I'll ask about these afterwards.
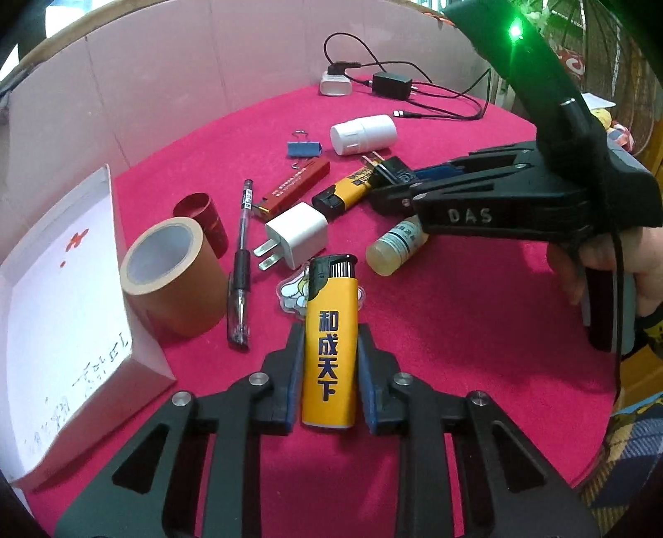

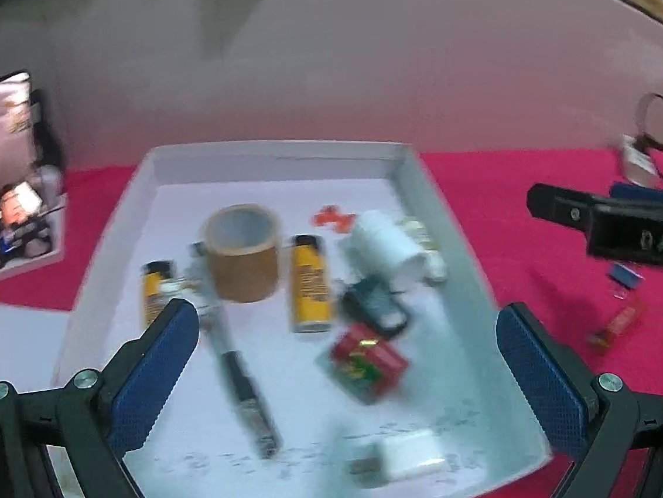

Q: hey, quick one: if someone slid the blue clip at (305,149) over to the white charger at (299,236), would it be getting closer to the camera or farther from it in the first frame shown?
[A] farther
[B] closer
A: [B] closer
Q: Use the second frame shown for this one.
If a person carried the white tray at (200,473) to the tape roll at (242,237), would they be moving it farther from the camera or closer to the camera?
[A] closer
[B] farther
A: [B] farther
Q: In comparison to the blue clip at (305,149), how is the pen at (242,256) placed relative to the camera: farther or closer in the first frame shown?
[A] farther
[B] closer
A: [B] closer
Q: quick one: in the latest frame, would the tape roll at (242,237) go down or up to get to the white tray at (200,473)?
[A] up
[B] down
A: [B] down
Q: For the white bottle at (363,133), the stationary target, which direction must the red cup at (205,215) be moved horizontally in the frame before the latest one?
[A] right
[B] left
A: [A] right
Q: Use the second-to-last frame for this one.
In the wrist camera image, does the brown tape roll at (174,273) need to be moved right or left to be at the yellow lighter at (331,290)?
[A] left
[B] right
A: [B] right
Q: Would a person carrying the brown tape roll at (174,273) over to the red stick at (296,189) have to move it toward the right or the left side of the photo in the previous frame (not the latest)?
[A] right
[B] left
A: [A] right
